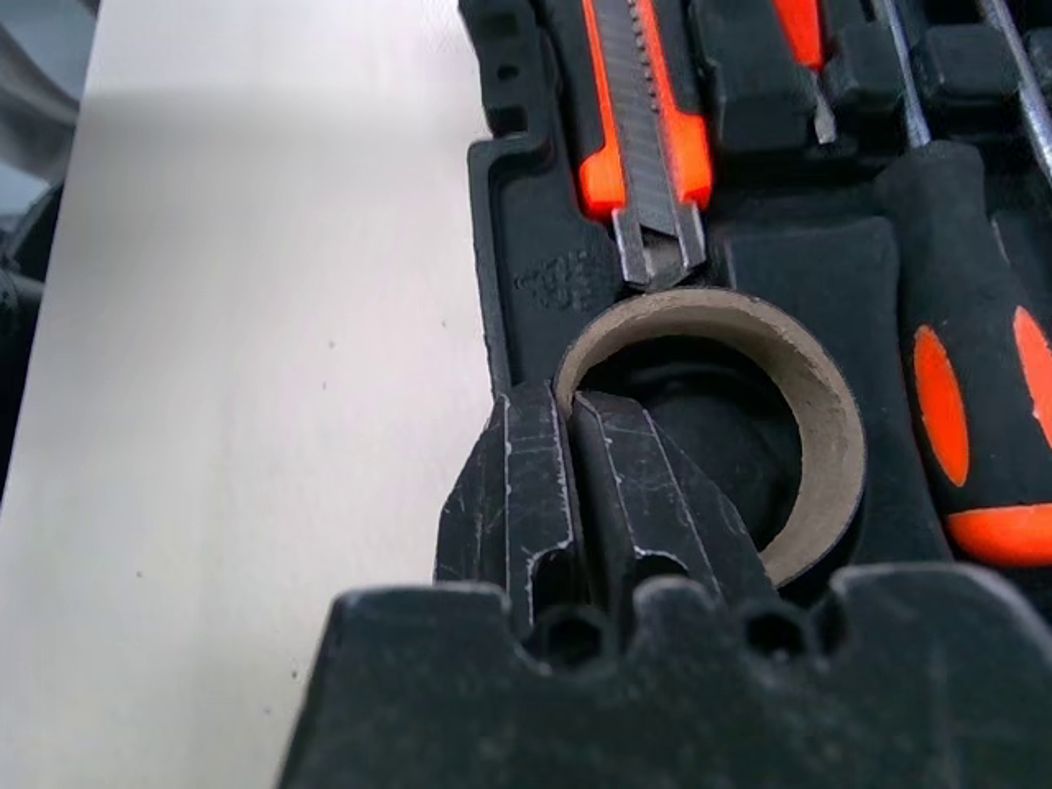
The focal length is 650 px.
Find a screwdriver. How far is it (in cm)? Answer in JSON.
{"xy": [645, 173], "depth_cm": 14.5}
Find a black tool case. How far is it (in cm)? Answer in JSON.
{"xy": [896, 666], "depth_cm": 5.2}
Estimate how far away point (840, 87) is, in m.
0.15
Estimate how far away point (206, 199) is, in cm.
17.4
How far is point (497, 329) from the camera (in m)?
0.13
